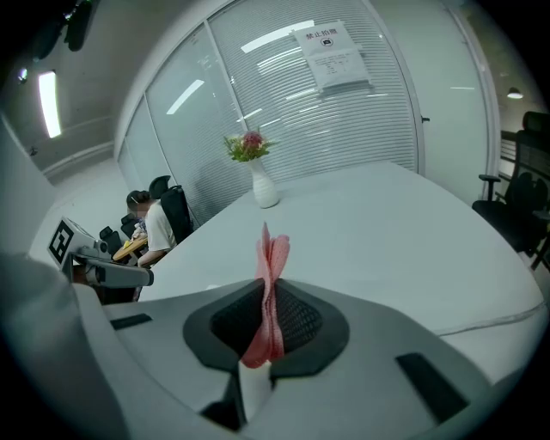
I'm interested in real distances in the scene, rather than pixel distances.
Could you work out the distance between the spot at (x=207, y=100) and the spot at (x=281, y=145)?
approx. 775 millimeters
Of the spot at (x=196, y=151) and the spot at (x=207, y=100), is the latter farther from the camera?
no
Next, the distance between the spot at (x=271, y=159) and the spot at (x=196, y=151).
approx. 807 millimeters
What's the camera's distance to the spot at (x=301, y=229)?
approx. 328 millimeters
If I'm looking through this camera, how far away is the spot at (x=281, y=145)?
approx. 847 millimeters
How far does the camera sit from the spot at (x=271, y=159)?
approx. 917 millimeters
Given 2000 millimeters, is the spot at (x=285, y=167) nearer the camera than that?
yes
